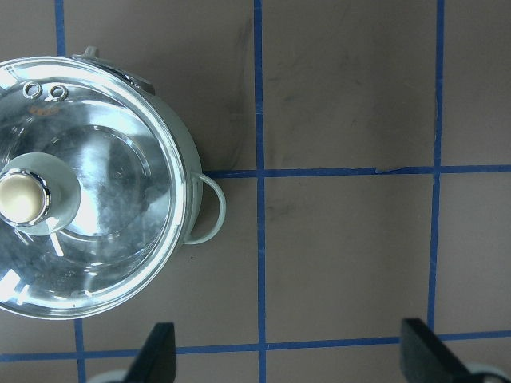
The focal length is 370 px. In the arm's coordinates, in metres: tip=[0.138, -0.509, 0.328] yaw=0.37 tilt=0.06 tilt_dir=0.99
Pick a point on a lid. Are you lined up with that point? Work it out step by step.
Lid: pixel (93, 191)
Going straight down, the gripper lands at: (254, 221)
Error right in the image: about -0.177 m
Error up in the image: about 0.048 m
Image right, in the arm's axes = (cos(yaw), sin(yaw)) = (cos(0.37), sin(0.37)) = (0.932, 0.362)
Image up, in the arm's axes = (-sin(yaw), cos(yaw)) = (-0.362, 0.932)
Move = error right * image right + error up * image up = -0.177 * (0.932, 0.362) + 0.048 * (-0.362, 0.932) = (-0.182, -0.019) m
New position = tip + move = (0.138, -0.509) + (-0.182, -0.019) = (-0.044, -0.528) m
Length of the move = sqrt((-0.182)^2 + (-0.019)^2) = 0.183 m
Lined up (within 0.02 m)? 0.183 >= 0.02, so no
